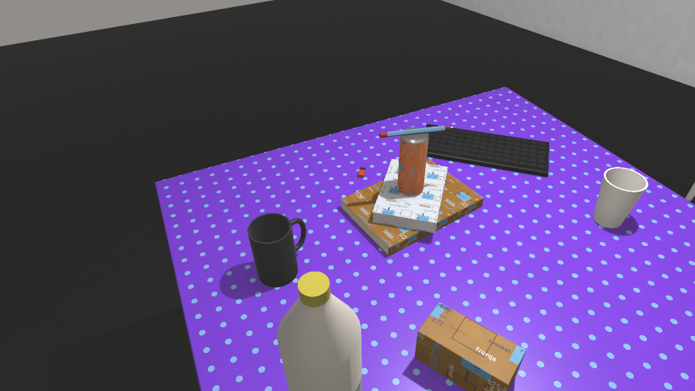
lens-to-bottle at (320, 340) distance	44.0 cm.
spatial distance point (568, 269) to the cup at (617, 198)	16.6 cm.
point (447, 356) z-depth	64.7 cm.
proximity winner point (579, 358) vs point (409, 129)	Point (579, 358).
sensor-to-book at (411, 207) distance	89.3 cm.
